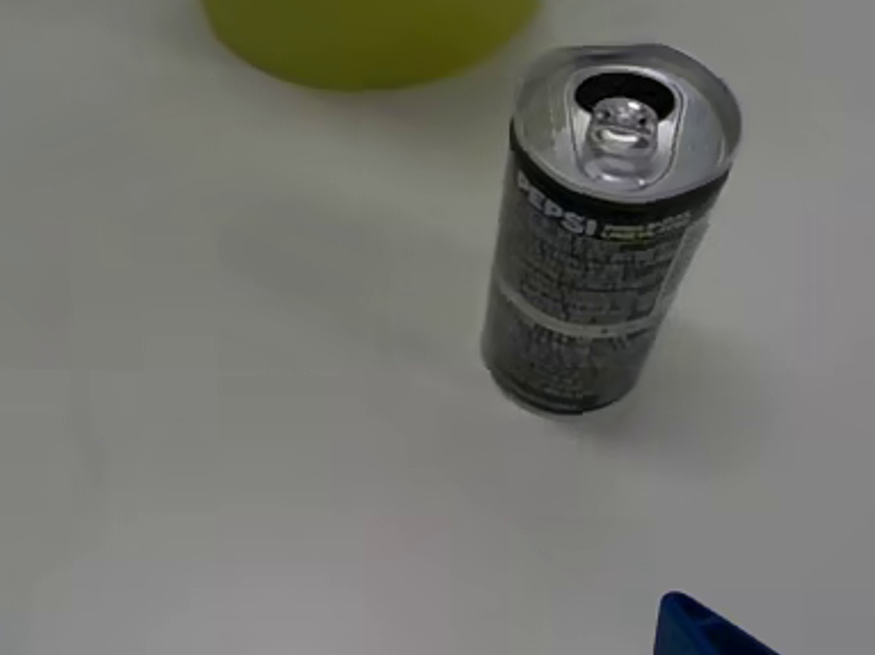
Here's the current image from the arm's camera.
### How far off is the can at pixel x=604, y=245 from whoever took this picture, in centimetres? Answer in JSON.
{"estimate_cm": 21.0}

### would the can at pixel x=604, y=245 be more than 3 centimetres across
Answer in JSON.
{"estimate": true}

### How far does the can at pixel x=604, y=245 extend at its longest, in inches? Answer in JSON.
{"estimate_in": 4.2}

